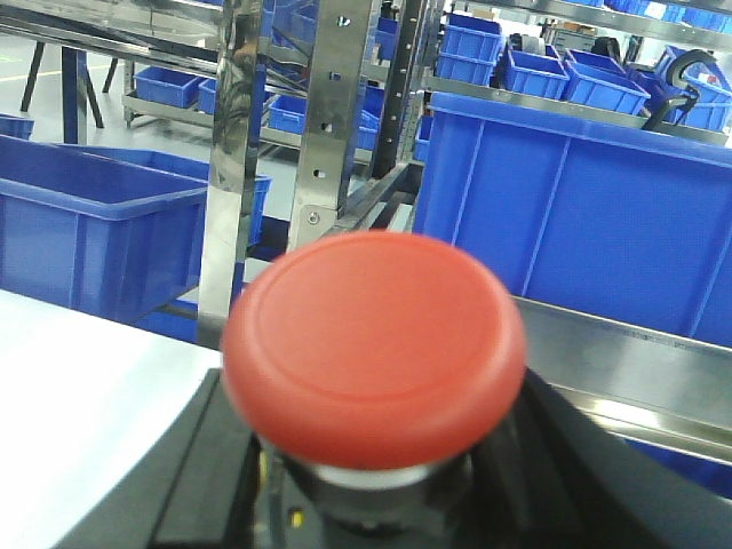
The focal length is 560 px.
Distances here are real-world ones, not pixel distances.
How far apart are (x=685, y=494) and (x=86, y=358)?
23.45 inches

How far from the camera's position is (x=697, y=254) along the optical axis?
1.469 ft

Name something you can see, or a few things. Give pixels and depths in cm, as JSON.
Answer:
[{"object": "round red-capped push button", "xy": [372, 349], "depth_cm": 7.8}]

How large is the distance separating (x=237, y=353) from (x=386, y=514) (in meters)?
0.030

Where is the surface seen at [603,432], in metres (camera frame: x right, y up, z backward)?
(0.038, -0.028, -0.091)

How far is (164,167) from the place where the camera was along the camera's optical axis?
1397 millimetres

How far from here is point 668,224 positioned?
445mm

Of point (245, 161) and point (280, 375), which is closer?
point (280, 375)

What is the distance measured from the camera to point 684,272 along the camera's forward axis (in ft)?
1.485

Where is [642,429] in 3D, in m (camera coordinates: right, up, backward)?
(0.231, -0.145, -0.473)

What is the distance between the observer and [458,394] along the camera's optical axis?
0.072m

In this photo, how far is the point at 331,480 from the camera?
0.075m

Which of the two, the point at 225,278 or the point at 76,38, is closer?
the point at 225,278

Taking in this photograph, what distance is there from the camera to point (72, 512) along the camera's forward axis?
1.353 ft

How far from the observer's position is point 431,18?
1.197m

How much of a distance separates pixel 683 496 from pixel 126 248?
2.252ft

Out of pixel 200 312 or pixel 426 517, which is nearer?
pixel 426 517
